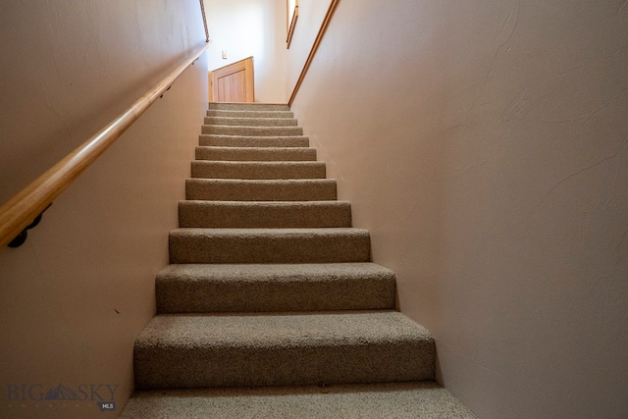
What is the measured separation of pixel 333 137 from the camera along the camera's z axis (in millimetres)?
2393

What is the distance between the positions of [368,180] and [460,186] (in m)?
0.78

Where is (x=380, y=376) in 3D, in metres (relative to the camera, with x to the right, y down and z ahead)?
(0.23, 0.57, 1.18)

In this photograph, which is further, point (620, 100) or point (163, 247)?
point (163, 247)

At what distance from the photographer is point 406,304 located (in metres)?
1.37

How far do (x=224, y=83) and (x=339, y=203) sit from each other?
4.75 metres

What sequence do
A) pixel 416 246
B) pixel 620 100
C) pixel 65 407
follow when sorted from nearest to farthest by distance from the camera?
pixel 620 100 → pixel 65 407 → pixel 416 246

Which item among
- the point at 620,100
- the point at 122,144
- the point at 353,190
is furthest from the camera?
the point at 353,190

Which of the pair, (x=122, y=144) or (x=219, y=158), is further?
(x=219, y=158)

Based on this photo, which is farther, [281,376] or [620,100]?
[281,376]

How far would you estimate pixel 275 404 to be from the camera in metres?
1.04

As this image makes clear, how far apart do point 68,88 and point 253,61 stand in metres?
5.63

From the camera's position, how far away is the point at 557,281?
703mm

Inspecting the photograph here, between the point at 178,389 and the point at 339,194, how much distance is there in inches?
56.9

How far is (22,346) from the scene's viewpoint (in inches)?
23.0

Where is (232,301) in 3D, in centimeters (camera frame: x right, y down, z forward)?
(-34, 38, 141)

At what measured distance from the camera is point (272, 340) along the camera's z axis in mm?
1156

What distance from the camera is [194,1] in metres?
2.56

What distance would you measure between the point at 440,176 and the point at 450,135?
13 cm

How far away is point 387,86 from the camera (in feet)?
5.09

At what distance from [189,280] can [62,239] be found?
714 mm

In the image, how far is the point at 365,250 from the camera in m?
1.74

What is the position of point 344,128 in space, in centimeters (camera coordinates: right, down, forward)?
(20, -52, 217)
